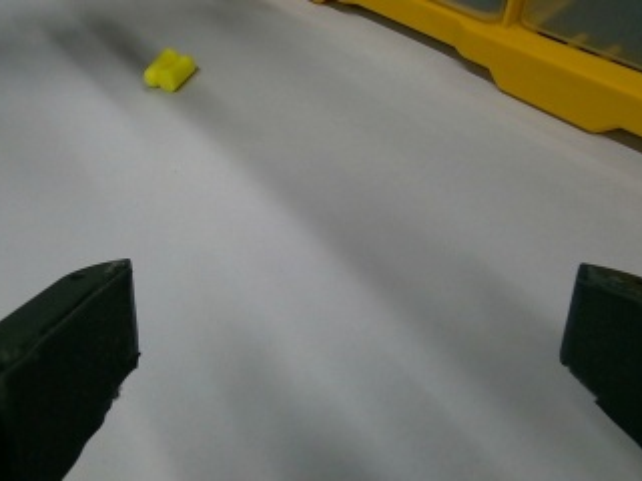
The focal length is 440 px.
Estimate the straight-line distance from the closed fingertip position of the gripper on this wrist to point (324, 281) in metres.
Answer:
0.05

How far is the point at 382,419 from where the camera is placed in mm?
130

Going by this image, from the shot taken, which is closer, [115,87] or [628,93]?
[628,93]

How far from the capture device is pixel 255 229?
0.18 metres

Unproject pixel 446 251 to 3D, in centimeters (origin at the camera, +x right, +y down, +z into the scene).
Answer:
(4.6, 0.4, 16.3)

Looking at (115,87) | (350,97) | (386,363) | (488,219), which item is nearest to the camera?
(386,363)

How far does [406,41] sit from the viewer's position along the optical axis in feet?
0.82

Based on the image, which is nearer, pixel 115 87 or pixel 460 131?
pixel 460 131

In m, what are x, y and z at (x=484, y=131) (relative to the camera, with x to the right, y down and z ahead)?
(0.073, -0.049, 0.198)

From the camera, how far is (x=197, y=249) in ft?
0.57

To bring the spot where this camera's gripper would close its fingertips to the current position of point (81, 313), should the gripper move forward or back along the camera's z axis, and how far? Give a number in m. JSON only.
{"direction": "back", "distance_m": 0.043}

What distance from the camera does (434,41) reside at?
9.75 inches

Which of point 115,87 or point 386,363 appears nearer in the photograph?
point 386,363

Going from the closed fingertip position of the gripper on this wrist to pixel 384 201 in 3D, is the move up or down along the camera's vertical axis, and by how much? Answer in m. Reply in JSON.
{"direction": "up", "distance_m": 0.023}

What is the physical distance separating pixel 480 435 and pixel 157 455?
0.10m

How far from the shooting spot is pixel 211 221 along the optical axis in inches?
7.22

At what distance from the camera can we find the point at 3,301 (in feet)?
0.55

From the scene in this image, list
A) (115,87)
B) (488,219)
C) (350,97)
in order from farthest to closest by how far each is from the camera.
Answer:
(115,87), (350,97), (488,219)

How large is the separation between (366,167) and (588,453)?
0.13 meters

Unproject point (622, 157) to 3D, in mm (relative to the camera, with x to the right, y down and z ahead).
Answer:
(122, -34, 181)

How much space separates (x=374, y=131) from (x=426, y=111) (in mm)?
28

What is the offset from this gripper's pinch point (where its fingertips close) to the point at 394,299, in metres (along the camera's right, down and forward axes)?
(0.021, 0.014, 0.041)

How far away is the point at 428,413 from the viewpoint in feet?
0.42

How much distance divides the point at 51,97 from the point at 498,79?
9.92 inches

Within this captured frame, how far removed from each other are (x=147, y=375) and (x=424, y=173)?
0.13m

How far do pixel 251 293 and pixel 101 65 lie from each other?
206 millimetres

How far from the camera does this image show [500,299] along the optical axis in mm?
149
